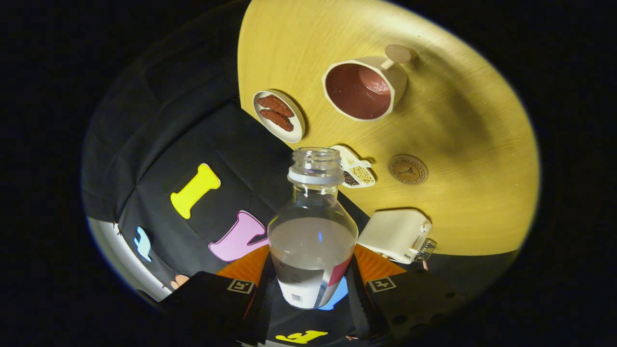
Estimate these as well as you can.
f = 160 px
In this image, the depth of point (417,100) is roughly 17.9 cm.
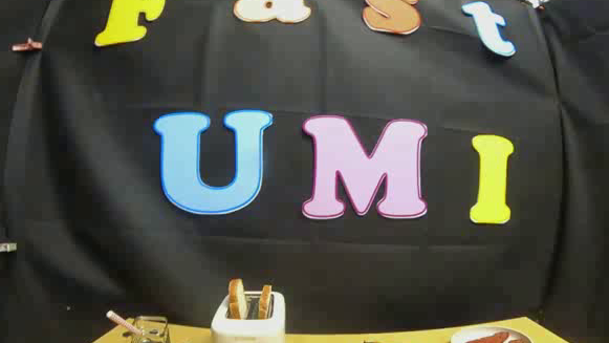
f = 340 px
In this image, the depth of point (246,324) is roughly 48.5 cm.
